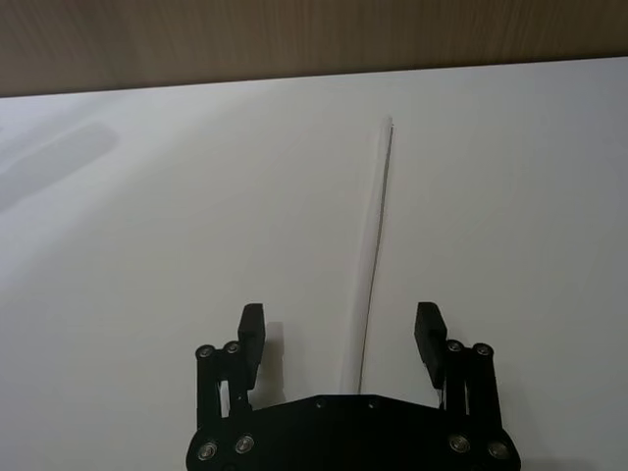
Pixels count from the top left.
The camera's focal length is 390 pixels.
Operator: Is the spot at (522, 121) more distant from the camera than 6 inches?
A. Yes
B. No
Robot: A. Yes
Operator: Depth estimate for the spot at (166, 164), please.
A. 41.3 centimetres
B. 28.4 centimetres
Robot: B. 28.4 centimetres
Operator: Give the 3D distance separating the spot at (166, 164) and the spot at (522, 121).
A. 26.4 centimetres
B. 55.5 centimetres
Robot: A. 26.4 centimetres
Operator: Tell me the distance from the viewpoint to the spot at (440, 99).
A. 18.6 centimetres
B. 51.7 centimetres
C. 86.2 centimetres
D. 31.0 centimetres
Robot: D. 31.0 centimetres
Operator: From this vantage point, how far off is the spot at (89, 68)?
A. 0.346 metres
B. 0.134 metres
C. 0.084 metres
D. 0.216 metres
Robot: A. 0.346 metres
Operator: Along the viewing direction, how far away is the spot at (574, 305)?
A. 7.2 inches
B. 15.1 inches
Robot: A. 7.2 inches
